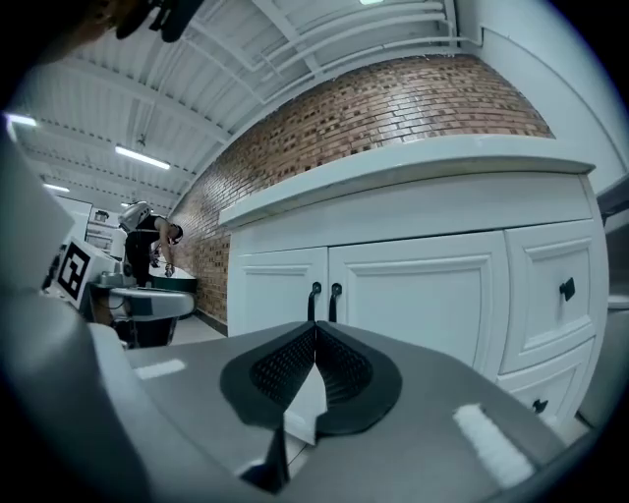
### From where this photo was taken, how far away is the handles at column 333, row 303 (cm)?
23.2 cm.

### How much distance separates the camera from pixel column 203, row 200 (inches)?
83.0 in.

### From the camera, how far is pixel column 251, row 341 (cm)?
7.0 cm.

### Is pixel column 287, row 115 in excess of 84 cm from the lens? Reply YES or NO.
YES.

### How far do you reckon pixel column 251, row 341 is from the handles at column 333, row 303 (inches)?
7.0 in.

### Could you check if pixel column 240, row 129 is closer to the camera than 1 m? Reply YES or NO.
NO.

